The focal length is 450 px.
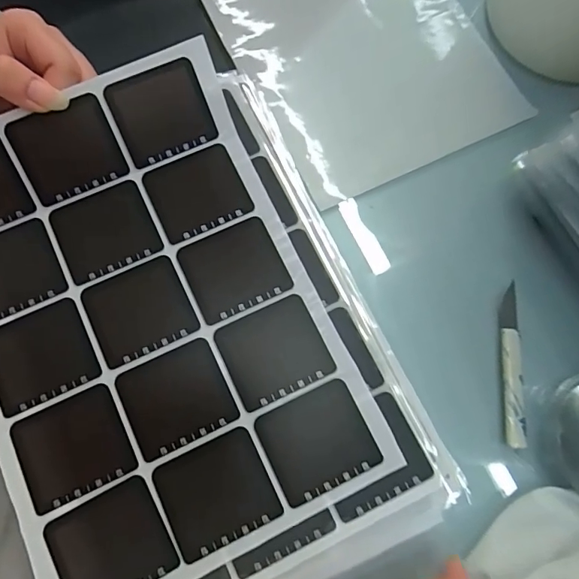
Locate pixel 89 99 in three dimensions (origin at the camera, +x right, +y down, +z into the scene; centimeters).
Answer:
(-11.5, -10.8, 24.5)

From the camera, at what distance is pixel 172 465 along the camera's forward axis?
23.2cm

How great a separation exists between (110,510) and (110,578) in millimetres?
31

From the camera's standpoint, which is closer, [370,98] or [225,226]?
[225,226]

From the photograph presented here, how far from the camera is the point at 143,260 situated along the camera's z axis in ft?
0.832

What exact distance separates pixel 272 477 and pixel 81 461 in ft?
0.330

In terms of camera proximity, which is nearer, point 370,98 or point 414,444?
point 414,444

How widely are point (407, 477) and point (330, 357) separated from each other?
2.89 inches

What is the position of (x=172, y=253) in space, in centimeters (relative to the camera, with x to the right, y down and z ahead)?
(-7.0, -2.1, 25.7)

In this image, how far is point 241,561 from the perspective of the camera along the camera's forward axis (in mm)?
227

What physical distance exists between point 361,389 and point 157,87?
210 millimetres

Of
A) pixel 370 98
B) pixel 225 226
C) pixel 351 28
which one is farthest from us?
pixel 370 98

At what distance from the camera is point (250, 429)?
0.242 meters

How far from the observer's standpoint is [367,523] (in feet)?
0.789

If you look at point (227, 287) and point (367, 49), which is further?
point (367, 49)

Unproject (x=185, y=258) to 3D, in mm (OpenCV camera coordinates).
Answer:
(-62, -18, 258)

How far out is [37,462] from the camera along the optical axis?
22.3 centimetres

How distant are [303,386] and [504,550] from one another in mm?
158

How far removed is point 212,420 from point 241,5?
34.8 cm

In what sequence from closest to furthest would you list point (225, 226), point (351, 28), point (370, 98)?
1. point (225, 226)
2. point (351, 28)
3. point (370, 98)

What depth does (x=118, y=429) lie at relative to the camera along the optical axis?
23.2 cm

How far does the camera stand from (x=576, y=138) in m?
0.289

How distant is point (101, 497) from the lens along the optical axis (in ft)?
0.732
